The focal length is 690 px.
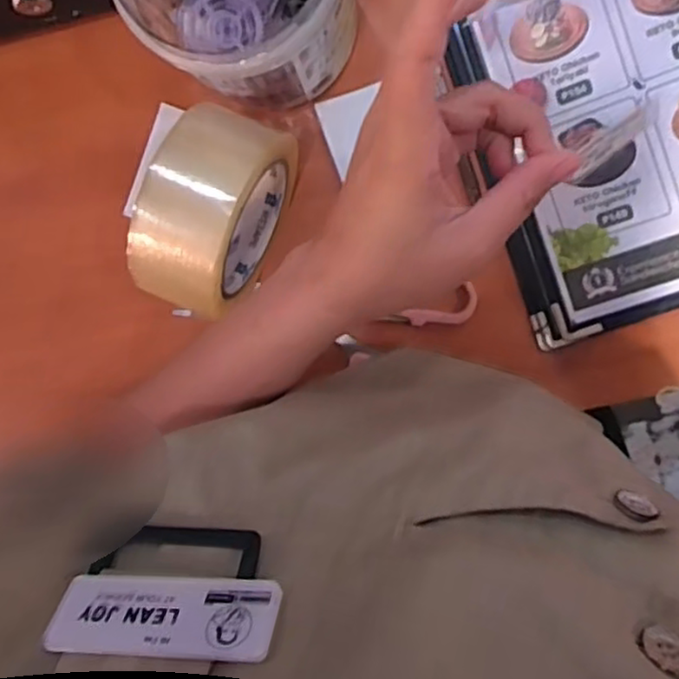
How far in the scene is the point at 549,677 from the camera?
204 millimetres

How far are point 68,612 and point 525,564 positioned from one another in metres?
0.15

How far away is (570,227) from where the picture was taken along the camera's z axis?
1.331 feet

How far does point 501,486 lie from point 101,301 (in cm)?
30.4

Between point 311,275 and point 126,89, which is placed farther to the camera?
point 126,89

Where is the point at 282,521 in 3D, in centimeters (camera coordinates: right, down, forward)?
(-2.0, 6.5, 24.7)

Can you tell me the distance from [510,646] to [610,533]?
75mm

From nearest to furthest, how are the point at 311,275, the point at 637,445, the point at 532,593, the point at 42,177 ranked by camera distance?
the point at 532,593, the point at 311,275, the point at 42,177, the point at 637,445

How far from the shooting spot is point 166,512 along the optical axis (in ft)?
0.84

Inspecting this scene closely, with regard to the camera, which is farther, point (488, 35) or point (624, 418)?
point (624, 418)

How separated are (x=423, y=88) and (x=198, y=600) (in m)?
0.18

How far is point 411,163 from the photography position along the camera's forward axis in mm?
232

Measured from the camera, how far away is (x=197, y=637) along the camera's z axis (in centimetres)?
21.2

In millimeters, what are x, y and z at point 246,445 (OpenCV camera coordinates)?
(-38, 43, 283)

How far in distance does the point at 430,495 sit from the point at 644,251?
0.23 meters

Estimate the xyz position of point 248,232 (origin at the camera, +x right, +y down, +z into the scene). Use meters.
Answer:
(-0.055, -0.065, 0.420)

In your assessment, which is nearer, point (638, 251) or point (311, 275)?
point (311, 275)

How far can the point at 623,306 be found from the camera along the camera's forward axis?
404 mm

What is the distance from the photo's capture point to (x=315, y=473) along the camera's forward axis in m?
0.27

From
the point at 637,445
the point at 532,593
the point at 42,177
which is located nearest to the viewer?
the point at 532,593

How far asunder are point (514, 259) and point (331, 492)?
0.22 metres

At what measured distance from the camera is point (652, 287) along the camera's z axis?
0.40 meters

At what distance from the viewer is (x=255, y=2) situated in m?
0.36
